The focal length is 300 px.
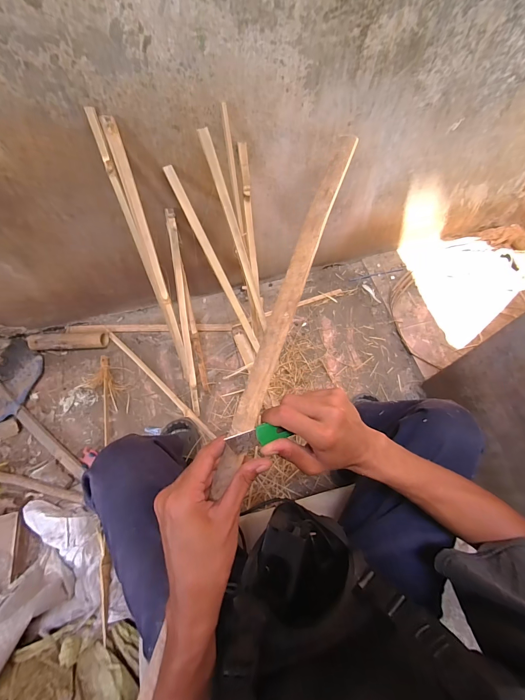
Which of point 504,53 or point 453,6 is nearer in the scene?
point 453,6

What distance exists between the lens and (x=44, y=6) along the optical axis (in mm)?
458

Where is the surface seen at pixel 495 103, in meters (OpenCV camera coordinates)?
(0.656, -0.695, 0.775)

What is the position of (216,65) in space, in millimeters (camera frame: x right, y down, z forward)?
(-90, -561, 568)

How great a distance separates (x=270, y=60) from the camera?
1.903 feet

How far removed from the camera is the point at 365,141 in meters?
0.79

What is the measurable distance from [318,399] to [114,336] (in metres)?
1.00

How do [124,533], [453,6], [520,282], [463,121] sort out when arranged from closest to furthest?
[124,533], [453,6], [463,121], [520,282]

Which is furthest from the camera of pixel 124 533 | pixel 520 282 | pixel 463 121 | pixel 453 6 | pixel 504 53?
pixel 520 282

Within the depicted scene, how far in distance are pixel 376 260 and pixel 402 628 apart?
3.900 ft

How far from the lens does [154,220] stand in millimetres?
821

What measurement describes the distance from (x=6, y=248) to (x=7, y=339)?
17.31 inches

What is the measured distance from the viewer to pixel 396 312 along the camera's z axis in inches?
44.28

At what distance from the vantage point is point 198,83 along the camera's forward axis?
58.8 cm

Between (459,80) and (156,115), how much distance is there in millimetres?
744

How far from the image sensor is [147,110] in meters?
0.61

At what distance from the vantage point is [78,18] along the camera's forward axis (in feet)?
1.56

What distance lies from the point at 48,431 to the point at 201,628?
956 millimetres

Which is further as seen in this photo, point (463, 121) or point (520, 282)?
point (520, 282)

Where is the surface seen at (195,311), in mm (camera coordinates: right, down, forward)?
(-252, -155, 1173)

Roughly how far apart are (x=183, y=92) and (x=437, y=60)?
58.6 centimetres

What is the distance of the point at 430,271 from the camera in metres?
1.24

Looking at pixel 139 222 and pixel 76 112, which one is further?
pixel 139 222
